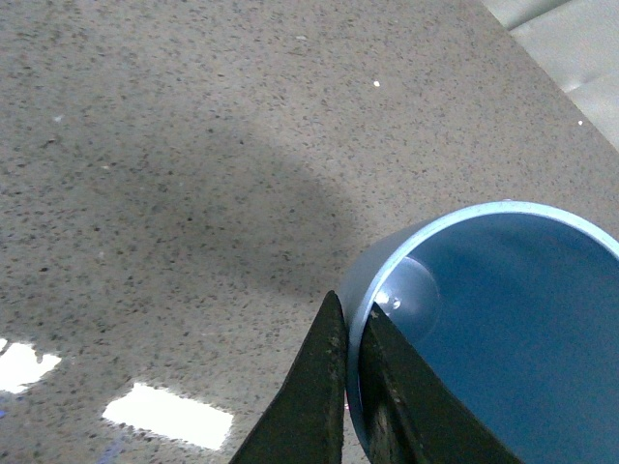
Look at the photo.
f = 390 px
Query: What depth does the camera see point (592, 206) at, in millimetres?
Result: 406
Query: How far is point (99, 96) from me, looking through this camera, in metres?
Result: 0.194
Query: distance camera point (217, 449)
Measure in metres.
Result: 0.205
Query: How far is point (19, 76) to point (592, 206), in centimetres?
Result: 49.4
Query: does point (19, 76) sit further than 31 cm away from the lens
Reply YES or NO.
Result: NO
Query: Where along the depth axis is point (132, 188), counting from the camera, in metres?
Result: 0.197
